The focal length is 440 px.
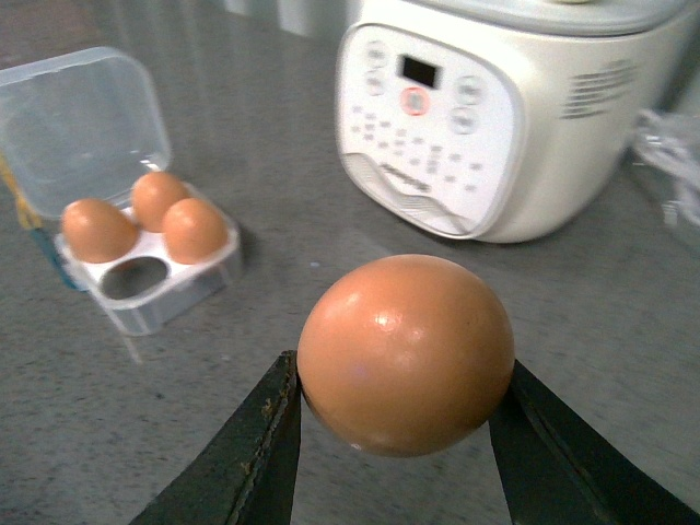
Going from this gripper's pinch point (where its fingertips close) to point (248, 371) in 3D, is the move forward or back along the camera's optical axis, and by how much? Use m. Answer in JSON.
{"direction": "forward", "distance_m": 0.163}

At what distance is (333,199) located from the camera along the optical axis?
15.28 inches

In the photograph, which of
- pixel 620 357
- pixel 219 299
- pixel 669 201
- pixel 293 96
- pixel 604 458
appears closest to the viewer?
pixel 604 458

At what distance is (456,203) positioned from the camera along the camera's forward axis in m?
0.316

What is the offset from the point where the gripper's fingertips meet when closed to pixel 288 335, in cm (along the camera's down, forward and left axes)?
(2.1, 18.1, 4.8)

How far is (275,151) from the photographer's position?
448 millimetres

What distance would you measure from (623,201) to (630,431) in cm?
22.2

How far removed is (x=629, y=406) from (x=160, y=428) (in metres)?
0.263

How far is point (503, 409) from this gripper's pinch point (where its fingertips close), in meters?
0.027

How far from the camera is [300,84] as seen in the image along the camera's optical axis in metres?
0.567

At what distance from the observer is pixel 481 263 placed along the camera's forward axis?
32.5 cm

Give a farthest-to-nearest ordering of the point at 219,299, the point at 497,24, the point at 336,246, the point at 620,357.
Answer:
the point at 336,246
the point at 219,299
the point at 620,357
the point at 497,24

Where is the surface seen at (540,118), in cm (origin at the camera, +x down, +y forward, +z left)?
(-8.5, 24.5, -10.7)

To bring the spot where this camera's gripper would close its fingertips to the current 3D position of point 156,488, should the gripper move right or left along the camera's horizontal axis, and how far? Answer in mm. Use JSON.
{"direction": "left", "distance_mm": 105}

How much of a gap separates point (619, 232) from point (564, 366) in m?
0.152

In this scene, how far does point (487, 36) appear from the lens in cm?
24.0

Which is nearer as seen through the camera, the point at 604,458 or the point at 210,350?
the point at 604,458

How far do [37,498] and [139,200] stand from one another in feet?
0.583

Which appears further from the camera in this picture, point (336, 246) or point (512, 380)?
point (336, 246)

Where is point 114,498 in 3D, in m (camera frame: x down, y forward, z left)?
(0.114, 0.213, 0.117)

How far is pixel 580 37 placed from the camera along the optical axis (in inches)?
8.51

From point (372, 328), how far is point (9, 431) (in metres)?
0.261

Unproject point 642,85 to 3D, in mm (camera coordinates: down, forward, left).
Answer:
(-95, 225, -152)

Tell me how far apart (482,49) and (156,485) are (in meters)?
0.291

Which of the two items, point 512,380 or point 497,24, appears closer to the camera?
point 512,380

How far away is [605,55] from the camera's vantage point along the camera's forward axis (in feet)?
0.699

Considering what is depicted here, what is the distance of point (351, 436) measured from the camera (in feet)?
0.269
